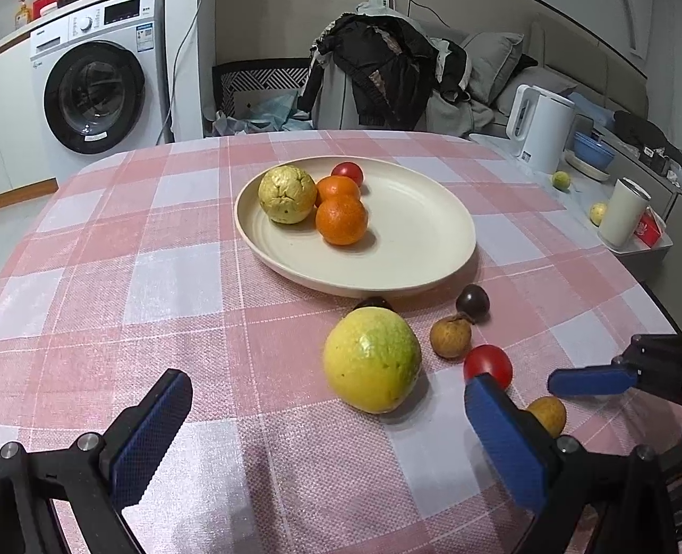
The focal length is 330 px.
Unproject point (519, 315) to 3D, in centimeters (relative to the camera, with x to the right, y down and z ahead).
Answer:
(13.5, 2.9, 22.0)

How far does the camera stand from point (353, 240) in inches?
9.58

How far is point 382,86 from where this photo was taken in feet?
2.863

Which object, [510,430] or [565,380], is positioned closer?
[510,430]

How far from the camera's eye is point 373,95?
891mm

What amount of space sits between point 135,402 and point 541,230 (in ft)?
1.310

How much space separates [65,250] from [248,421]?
247 millimetres

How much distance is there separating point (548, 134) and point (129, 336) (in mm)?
919

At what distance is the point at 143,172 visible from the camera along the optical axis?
340mm

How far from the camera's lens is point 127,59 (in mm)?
767

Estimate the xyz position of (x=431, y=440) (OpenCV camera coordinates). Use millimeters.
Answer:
(48, 84, 150)

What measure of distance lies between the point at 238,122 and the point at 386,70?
704mm

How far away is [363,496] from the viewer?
5.00 inches

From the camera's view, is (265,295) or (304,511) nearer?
(304,511)

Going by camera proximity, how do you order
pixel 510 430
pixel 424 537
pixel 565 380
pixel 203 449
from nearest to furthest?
1. pixel 510 430
2. pixel 424 537
3. pixel 203 449
4. pixel 565 380

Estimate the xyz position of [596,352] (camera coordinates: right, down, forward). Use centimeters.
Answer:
(20.4, 6.0, 19.6)

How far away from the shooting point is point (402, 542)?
0.110m

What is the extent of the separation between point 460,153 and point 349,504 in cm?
48.1

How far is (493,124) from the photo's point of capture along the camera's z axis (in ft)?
3.633

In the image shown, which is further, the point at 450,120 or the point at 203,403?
the point at 450,120

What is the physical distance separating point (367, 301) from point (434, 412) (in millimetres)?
75

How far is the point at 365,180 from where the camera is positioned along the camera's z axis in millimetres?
329

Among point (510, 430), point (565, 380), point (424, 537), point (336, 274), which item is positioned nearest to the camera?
point (510, 430)
